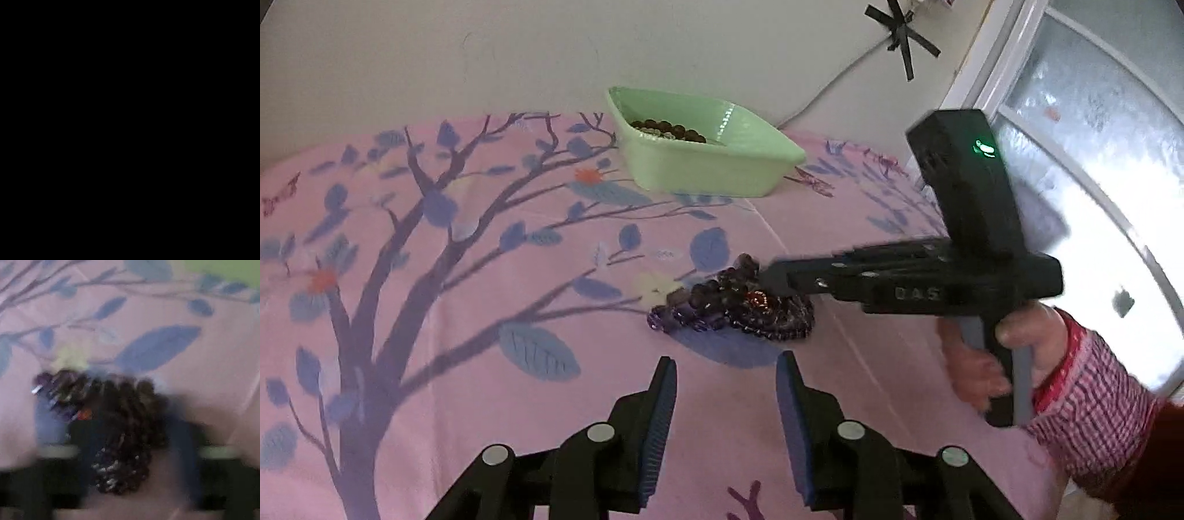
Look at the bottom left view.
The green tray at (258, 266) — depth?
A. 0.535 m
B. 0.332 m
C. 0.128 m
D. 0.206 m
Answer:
C
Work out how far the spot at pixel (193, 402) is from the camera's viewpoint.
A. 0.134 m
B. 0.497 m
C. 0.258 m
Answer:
A
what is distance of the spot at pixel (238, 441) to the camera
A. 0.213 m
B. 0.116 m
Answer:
B
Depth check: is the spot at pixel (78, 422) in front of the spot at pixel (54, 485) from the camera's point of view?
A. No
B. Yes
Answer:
A
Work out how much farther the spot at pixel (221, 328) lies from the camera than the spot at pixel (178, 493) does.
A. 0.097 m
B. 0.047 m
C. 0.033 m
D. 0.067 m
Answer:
C
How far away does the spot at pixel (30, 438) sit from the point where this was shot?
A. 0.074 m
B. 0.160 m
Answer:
B
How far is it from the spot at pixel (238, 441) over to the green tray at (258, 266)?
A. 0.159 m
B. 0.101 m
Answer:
B
